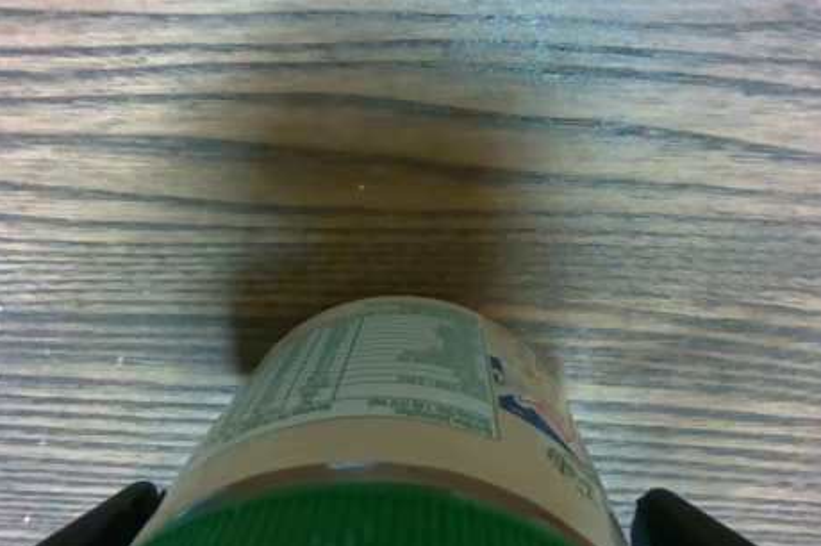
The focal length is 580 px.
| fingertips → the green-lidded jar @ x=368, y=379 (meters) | 0.030 |
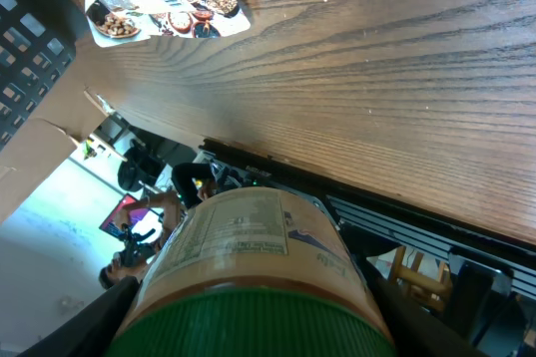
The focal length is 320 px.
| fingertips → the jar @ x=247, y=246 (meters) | 0.027 |
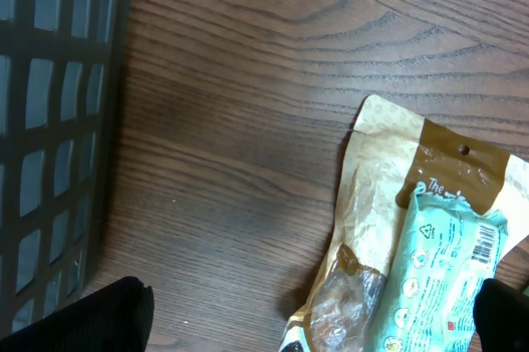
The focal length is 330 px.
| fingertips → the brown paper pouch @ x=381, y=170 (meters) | 0.134 |
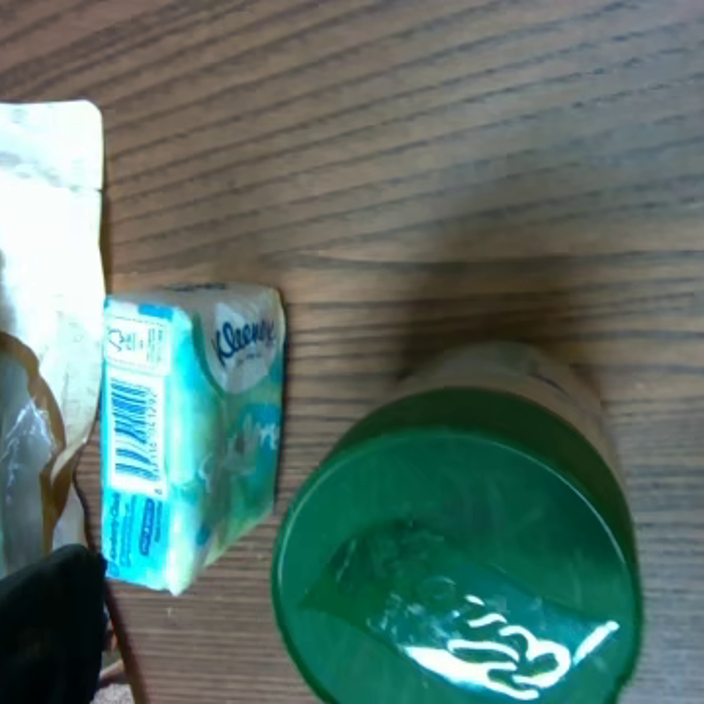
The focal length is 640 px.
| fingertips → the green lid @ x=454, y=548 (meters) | 0.012 |
